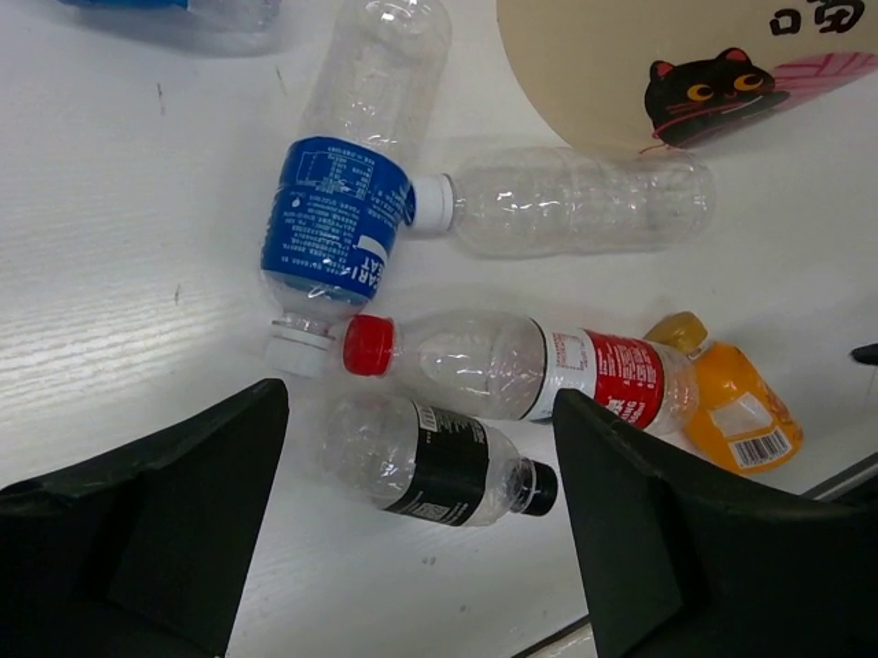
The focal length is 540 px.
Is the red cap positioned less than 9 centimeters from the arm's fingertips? No
